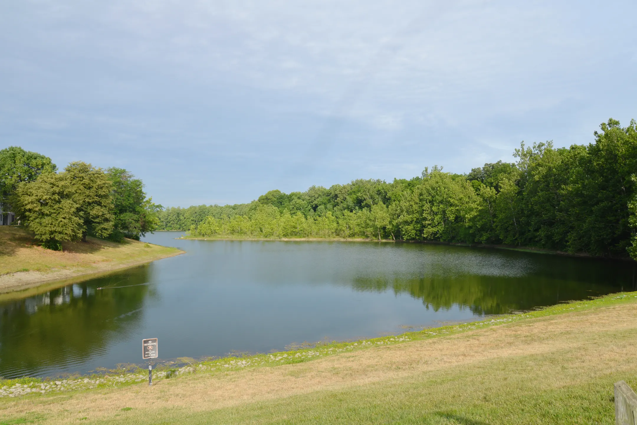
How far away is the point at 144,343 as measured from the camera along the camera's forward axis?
542 inches

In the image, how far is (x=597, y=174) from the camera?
42.2 meters

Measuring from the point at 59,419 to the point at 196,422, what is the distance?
3.87 metres

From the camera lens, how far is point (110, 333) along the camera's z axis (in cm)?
2095

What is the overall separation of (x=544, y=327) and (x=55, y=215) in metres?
47.5

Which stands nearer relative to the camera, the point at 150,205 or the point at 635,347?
the point at 635,347

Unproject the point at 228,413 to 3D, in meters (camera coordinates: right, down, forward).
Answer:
(-2.13, 4.74, 8.67)

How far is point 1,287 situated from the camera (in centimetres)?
3200

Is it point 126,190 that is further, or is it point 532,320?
point 126,190

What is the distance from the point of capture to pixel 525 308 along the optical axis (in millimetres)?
23688

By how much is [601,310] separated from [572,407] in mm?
16011

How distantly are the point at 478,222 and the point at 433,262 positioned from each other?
31166 millimetres

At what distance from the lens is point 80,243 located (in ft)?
165

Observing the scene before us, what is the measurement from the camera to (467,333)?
56.5 ft

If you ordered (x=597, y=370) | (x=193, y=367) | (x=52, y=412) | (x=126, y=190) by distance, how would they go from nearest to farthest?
(x=597, y=370)
(x=52, y=412)
(x=193, y=367)
(x=126, y=190)

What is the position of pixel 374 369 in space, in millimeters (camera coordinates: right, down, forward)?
(1867, 5229, 12180)

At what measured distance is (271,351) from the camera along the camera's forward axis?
58.2 ft

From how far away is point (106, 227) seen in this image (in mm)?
51250

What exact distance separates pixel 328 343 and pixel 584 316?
11942 millimetres

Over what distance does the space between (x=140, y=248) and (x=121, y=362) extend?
166 feet

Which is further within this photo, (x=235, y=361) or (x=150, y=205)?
(x=150, y=205)

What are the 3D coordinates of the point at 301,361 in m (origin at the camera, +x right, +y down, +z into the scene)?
(-0.70, 6.06, 14.94)

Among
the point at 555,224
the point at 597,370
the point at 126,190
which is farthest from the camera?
the point at 126,190
